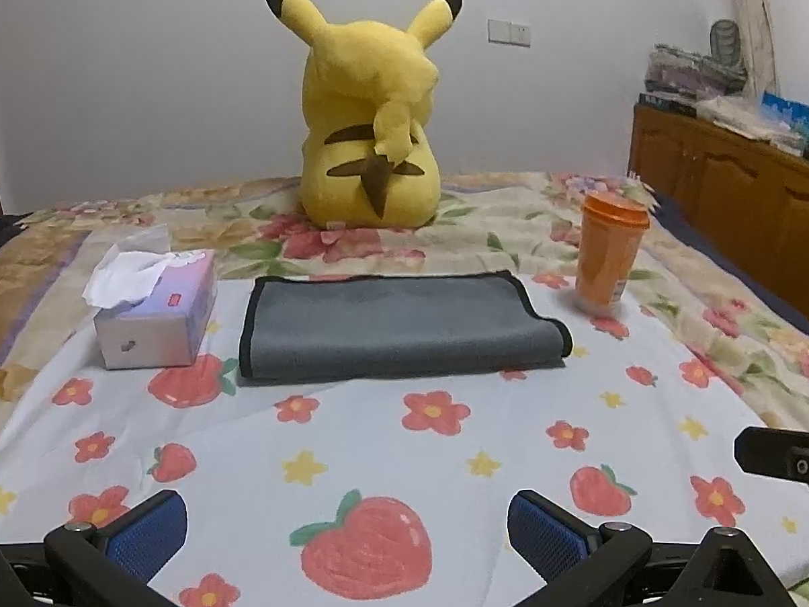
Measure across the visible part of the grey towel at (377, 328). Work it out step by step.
True span ≈ 30.1 cm
Edges: (242, 331), (564, 324)
Apparent span = sqrt((564 - 242)^2 + (331 - 324)^2) = 322 px
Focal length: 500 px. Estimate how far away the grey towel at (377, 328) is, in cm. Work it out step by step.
Depth = focal length * true span / apparent span = 500 * 30.1 / 322 = 46.7 cm
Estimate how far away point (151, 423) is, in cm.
37.0
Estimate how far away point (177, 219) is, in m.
0.86
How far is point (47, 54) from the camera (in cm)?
124.7
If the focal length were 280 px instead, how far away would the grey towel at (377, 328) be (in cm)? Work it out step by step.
Depth = focal length * true span / apparent span = 280 * 30.1 / 322 = 26.2 cm
